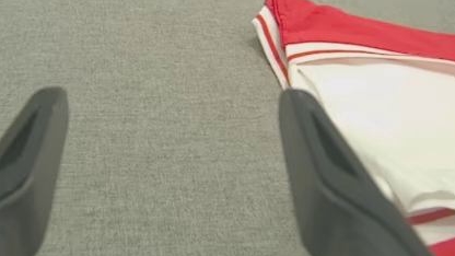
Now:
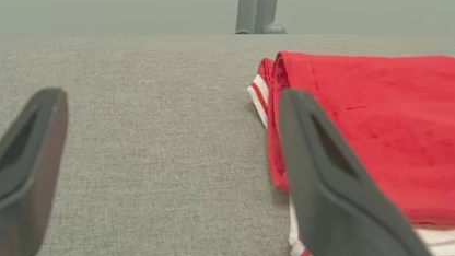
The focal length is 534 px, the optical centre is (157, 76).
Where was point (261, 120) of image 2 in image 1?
[266, 57]
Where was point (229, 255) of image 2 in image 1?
[233, 200]
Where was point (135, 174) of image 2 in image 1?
[129, 108]
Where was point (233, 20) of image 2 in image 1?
out of view
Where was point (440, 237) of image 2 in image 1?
out of view
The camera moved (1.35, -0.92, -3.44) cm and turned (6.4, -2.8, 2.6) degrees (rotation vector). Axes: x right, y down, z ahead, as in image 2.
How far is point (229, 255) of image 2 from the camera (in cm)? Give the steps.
Match in image 1: (233, 200)
Lens distortion: small
Corrected for the turn = (233, 200) rotated by (-6.4, 2.8, -2.6) degrees = (270, 262)
Parallax in x = 270 − 229 = 41 px
Pixels from centre = 270 − 157 = 113 px
Depth = (focal length × move right − pixels from centre × move ahead) / parallax = (534 × 1.35 − 113 × (-3.44)) / 41 = (720.9 − (-388.72)) / 41 = 1109.62 / 41 = 27.1 cm
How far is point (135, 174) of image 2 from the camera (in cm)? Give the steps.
Match in image 1: (129, 108)
Lens distortion: small
Corrected for the turn = (129, 108) rotated by (-6.4, 2.8, -2.6) degrees = (158, 169)
Parallax in x = 158 − 135 = 23 px
Pixels from centre = 158 − 157 = 1 px
Depth = (focal length × move right − pixels from centre × move ahead) / parallax = (534 × 1.35 − 1 × (-3.44)) / 23 = (720.9 − (-3.44)) / 23 = 724.34 / 23 = 31.5 cm
